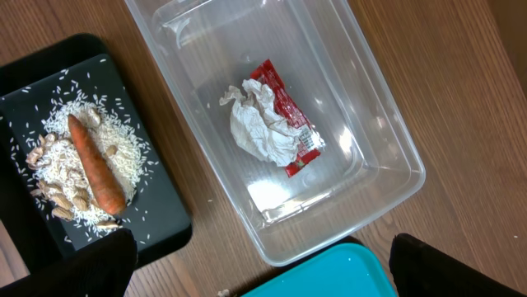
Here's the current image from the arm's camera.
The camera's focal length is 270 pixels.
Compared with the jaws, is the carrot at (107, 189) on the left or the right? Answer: left
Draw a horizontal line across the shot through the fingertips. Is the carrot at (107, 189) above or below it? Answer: above
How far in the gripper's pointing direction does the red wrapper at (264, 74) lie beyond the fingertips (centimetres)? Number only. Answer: 23.9
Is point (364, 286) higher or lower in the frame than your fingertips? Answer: lower
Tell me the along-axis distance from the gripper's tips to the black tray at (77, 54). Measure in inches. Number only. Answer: 10.5
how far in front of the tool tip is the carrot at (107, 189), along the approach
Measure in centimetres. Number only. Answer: 19.0
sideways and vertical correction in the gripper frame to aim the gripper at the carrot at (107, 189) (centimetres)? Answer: 18.6 to the left, then 10.9 down
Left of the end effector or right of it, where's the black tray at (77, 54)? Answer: left
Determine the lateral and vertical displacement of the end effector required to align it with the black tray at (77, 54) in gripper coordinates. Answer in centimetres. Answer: 22.6 to the left, then 3.4 up
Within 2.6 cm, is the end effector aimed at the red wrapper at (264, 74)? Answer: yep
